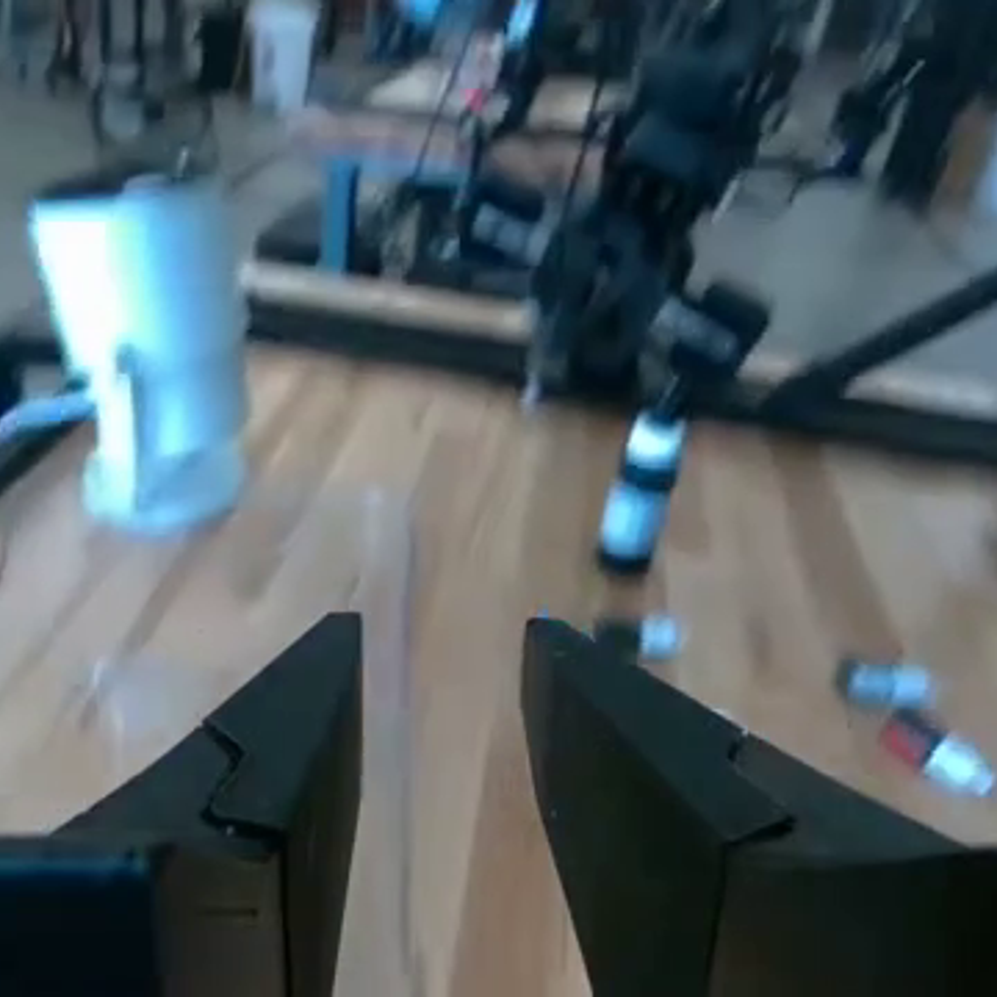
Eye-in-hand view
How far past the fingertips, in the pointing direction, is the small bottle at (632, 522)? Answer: 38.9 centimetres
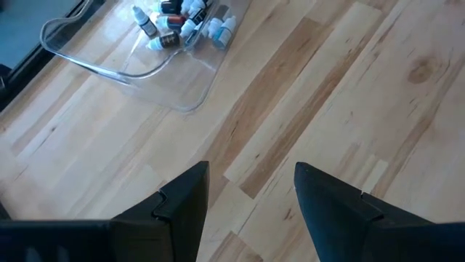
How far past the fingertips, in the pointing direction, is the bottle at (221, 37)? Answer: 24.2 centimetres
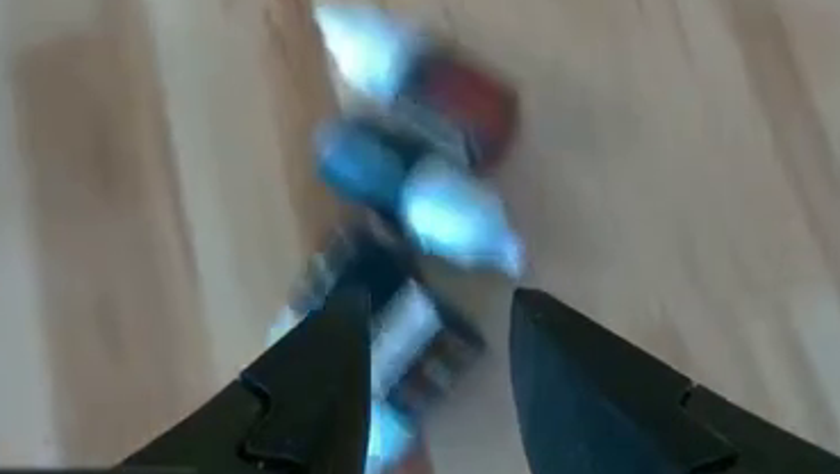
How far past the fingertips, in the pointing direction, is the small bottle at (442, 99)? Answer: 6.2 centimetres
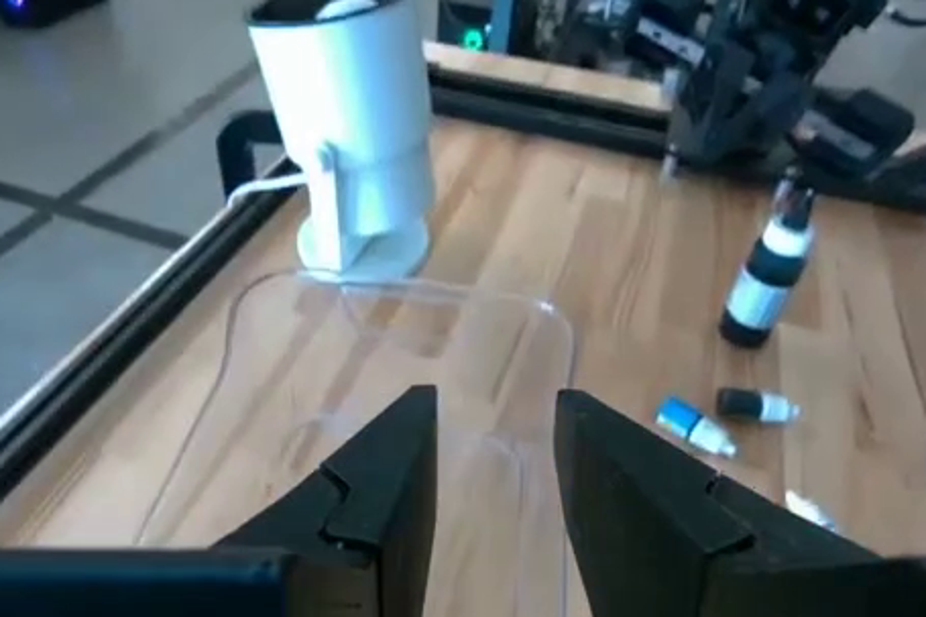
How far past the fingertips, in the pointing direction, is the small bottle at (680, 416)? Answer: 26.0 centimetres
